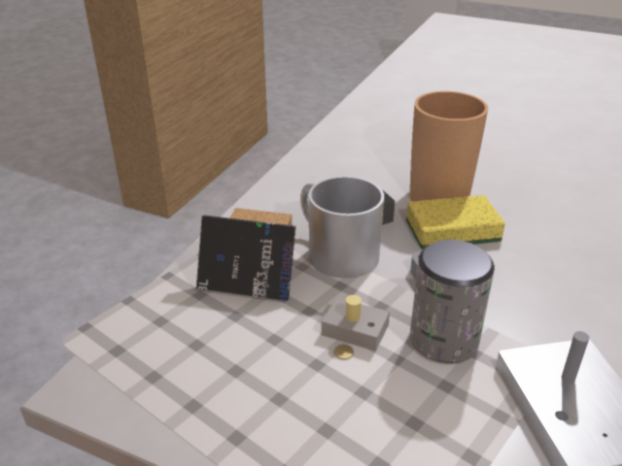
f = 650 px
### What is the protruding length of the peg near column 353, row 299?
Around 0.9 in

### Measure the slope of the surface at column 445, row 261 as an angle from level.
Around 0 deg

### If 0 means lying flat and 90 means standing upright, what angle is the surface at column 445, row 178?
Around 87 deg

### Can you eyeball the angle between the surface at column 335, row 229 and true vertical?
Around 0 deg

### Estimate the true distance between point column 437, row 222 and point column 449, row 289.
Around 9.1 in

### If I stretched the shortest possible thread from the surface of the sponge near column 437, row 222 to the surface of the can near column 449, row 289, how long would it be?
Around 5.1 in

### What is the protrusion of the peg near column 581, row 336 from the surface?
Around 2.2 in

